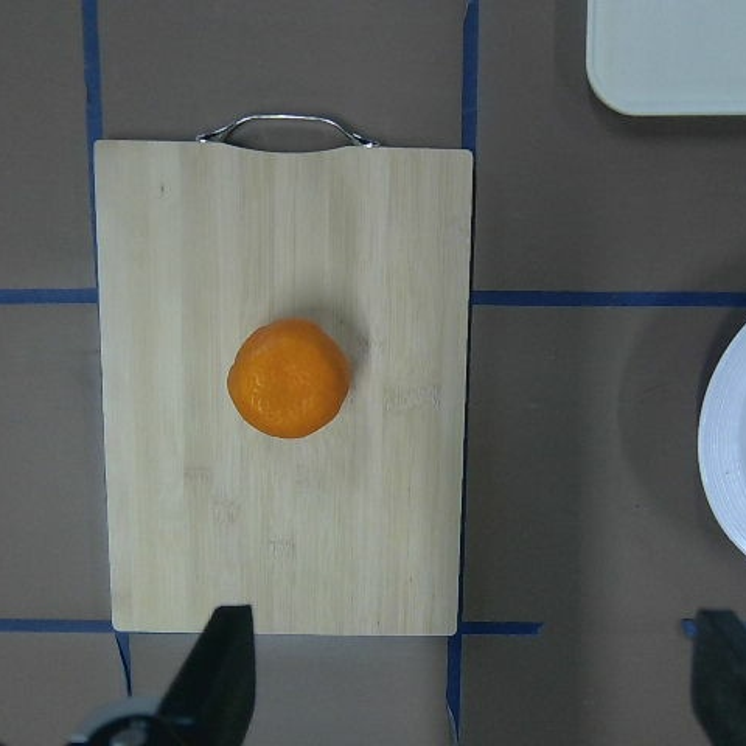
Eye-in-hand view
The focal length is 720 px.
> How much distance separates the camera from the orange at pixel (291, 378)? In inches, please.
~16.5 in
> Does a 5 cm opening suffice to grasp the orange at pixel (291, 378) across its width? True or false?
false
